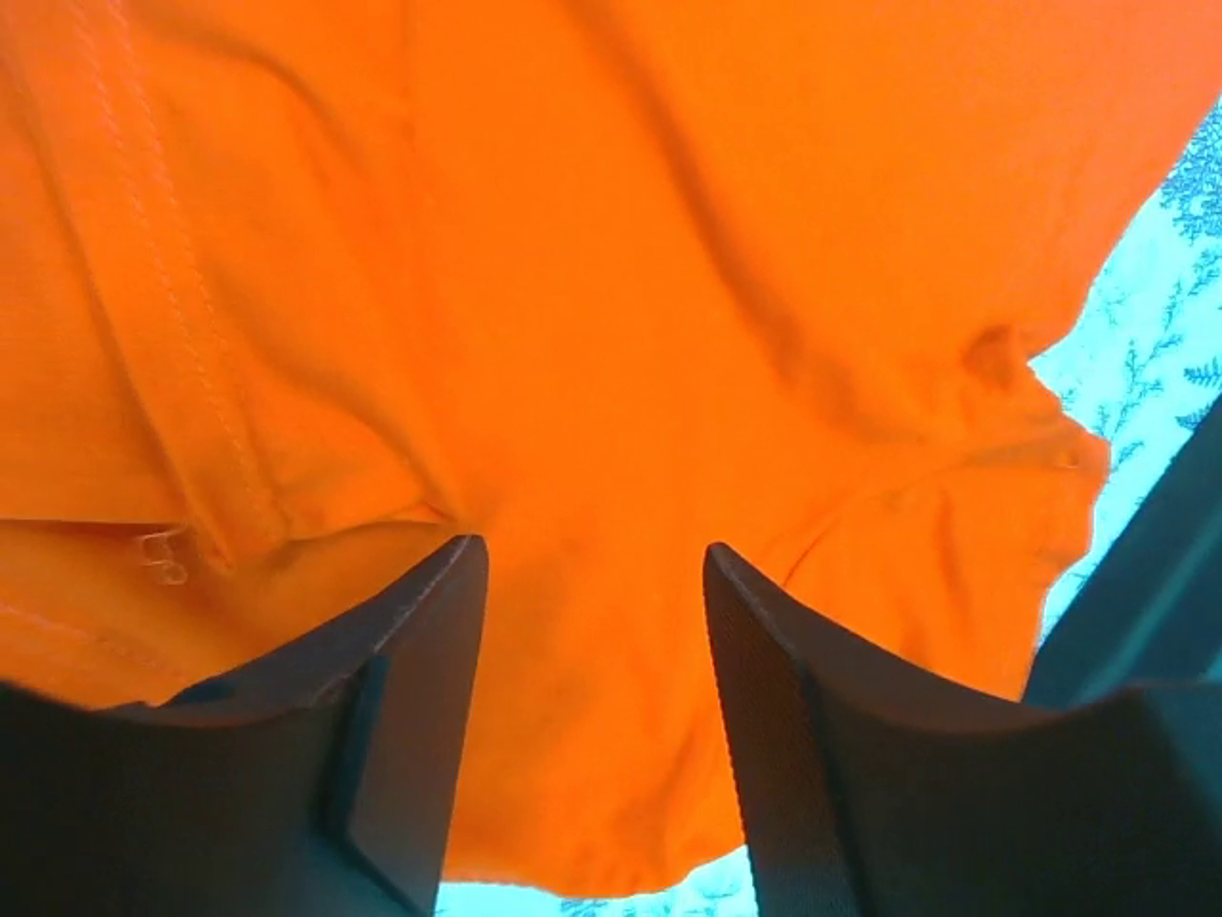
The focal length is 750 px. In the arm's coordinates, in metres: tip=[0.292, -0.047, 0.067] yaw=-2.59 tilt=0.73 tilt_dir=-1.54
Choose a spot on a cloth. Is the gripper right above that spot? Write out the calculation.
Cloth: at (604, 287)
Spot straight below the gripper: (507, 485)
Gap right in the picture ≈ 0.027 m
Gap up in the picture ≈ 0.050 m
Picture right, in the arm's axes = (cos(yaw), sin(yaw)) = (cos(-2.59), sin(-2.59)) = (-0.852, -0.524)
Picture up, in the arm's axes = (-sin(yaw), cos(yaw)) = (0.524, -0.852)
Move = gap right · picture right + gap up · picture up = 0.027 · (-0.852, -0.524) + 0.050 · (0.524, -0.852) = (0.003, -0.057) m
Target = tip + move = (0.292, -0.047) + (0.003, -0.057) = (0.295, -0.104) m
Length of the move = √(0.003² + (-0.057)²) = 0.057 m
Lined up (within 0.02 m)? 0.057 ≥ 0.02, so no
